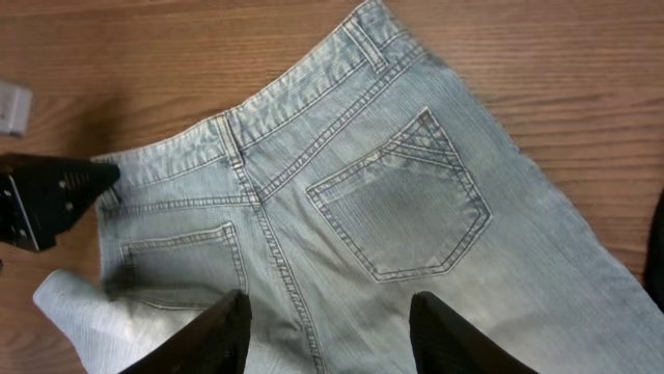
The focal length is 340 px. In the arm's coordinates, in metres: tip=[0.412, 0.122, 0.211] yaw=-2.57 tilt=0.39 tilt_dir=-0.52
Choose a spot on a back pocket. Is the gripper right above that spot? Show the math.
Back pocket: pixel (402, 206)
Going straight down, the gripper lands at: (375, 204)
Offset right in the image ≈ 0.024 m
Offset up in the image ≈ -0.001 m
Image right, in the arm's axes = (cos(yaw), sin(yaw)) = (cos(-2.57), sin(-2.57)) = (-0.841, -0.541)
Image up, in the arm's axes = (-sin(yaw), cos(yaw)) = (0.541, -0.841)
Move = offset right × image right + offset up × image up = 0.024 × (-0.841, -0.541) + (-0.001) × (0.541, -0.841) = (-0.021, -0.012) m
Goal = tip + move = (0.412, 0.122) + (-0.021, -0.012) = (0.391, 0.110) m
Length of the move = √((-0.021)² + (-0.012)²) = 0.024 m
Lined up (within 0.02 m)? 0.024 ≥ 0.02, so no
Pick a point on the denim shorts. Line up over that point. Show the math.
Denim shorts: pixel (349, 195)
Going straight down, the gripper lands at: (375, 204)
Offset right in the image ≈ -0.024 m
Offset up in the image ≈ 0.007 m
Image right, in the arm's axes = (cos(yaw), sin(yaw)) = (cos(-2.57), sin(-2.57)) = (-0.841, -0.541)
Image up, in the arm's axes = (-sin(yaw), cos(yaw)) = (0.541, -0.841)
Move = offset right × image right + offset up × image up = -0.024 × (-0.841, -0.541) + 0.007 × (0.541, -0.841) = (0.024, 0.007) m
Goal = tip + move = (0.412, 0.122) + (0.024, 0.007) = (0.436, 0.129) m
Length of the move = √(0.024² + 0.007²) = 0.025 m
Lined up before moving (within 0.02 m)? 0.025 ≥ 0.02, so no
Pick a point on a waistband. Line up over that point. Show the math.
Waistband: pixel (150, 164)
Going straight down, the gripper lands at: (375, 204)
Offset right in the image ≈ -0.237 m
Offset up in the image ≈ 0.034 m
Image right, in the arm's axes = (cos(yaw), sin(yaw)) = (cos(-2.57), sin(-2.57)) = (-0.841, -0.541)
Image up, in the arm's axes = (-sin(yaw), cos(yaw)) = (0.541, -0.841)
Move = offset right × image right + offset up × image up = -0.237 × (-0.841, -0.541) + 0.034 × (0.541, -0.841) = (0.218, 0.100) m
Goal = tip + move = (0.412, 0.122) + (0.218, 0.100) = (0.630, 0.222) m
Length of the move = √(0.218² + 0.100²) = 0.240 m
Lined up before moving (within 0.02 m)? 0.240 ≥ 0.02, so no
